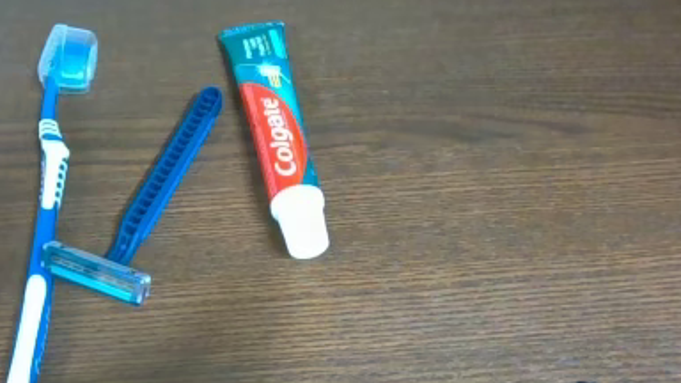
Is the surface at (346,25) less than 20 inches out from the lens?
yes
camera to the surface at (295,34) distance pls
31.7 centimetres
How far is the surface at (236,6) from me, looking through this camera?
32.8 centimetres
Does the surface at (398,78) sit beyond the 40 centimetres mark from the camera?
no
